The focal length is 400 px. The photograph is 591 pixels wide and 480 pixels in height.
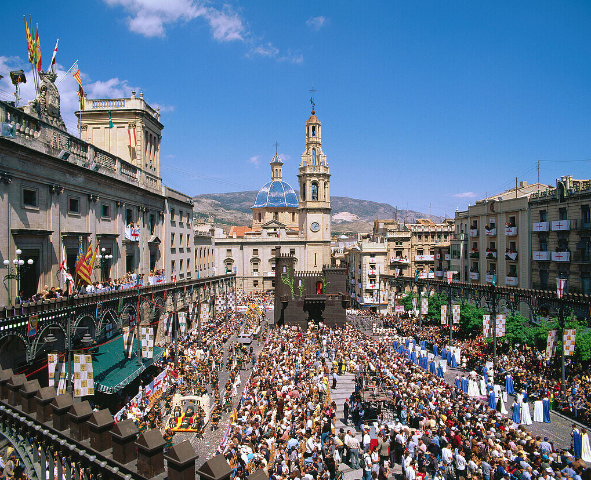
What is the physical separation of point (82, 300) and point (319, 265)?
63093 mm

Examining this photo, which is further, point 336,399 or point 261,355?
point 261,355

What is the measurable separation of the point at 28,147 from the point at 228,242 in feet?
199

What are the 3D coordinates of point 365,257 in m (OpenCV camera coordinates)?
(11.09, 2.84, 63.41)

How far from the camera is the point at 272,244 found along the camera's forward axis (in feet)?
258

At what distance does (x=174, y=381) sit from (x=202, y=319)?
12.8m

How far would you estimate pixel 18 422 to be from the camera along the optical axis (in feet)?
17.1

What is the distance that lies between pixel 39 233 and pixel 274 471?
15.1m

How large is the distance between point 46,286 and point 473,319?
30.6 meters

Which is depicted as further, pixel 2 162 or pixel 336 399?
pixel 336 399

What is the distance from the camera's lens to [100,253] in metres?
24.3

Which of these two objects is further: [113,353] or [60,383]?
[113,353]

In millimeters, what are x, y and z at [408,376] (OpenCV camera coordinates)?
(6024, 7292, 21208)

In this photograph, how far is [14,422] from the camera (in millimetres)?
5341

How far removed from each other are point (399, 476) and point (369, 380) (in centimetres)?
820

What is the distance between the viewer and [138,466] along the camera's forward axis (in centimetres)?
374

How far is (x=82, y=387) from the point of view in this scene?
47.8ft

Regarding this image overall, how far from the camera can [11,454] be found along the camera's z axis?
1032 cm

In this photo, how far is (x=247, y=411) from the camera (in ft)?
54.6

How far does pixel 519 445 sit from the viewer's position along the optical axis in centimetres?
1372

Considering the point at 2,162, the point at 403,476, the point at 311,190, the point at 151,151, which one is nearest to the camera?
the point at 403,476

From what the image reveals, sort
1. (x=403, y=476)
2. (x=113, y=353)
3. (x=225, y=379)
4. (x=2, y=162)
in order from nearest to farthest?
(x=403, y=476) < (x=2, y=162) < (x=113, y=353) < (x=225, y=379)

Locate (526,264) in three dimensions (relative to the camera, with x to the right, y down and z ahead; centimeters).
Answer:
(2339, 251, 4056)
